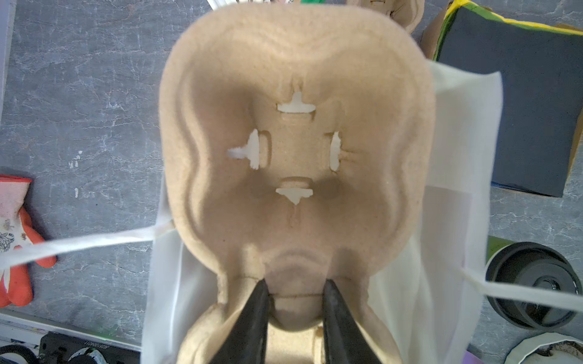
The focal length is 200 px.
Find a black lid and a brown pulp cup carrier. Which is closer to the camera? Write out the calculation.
Black lid: pixel (533, 284), depth ≈ 21.7 cm
Brown pulp cup carrier: pixel (296, 158), depth ≈ 11.9 cm
Compare the depths: 11.9 < 21.7
Closer to the camera: brown pulp cup carrier
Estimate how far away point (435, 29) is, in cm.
28.7
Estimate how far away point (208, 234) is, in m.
0.089
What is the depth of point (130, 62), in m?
0.361
